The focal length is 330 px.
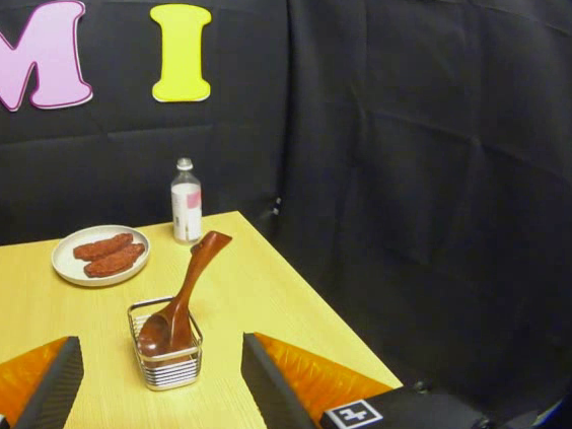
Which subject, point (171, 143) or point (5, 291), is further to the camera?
point (171, 143)

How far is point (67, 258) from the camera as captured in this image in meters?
0.539

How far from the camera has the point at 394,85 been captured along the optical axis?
768 mm

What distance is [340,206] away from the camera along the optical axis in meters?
0.946

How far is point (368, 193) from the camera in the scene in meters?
0.882

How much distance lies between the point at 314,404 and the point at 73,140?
788 millimetres

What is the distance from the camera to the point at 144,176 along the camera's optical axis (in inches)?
31.05

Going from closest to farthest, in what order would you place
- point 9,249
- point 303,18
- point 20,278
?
point 20,278, point 9,249, point 303,18

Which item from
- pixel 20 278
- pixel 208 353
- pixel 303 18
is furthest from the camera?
pixel 303 18

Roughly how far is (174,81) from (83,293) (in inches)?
24.73

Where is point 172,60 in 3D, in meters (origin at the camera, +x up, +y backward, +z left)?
(0.455, -0.719, 0.260)

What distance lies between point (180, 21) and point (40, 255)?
29.68 inches

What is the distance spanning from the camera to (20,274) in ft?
1.535

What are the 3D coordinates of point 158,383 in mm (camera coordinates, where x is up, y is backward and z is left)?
(-230, -315, 127)

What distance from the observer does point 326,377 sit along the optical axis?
109mm

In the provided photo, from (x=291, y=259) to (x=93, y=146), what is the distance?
28.79 inches

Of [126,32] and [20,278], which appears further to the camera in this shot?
[126,32]

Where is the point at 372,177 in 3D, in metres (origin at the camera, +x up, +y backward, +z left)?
(0.105, -0.865, -0.243)

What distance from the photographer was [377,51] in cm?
76.6

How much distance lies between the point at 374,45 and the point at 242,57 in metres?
0.391

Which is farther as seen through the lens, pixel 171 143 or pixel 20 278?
pixel 171 143

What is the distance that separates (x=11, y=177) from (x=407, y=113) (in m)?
1.004

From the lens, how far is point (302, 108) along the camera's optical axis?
96.6 cm
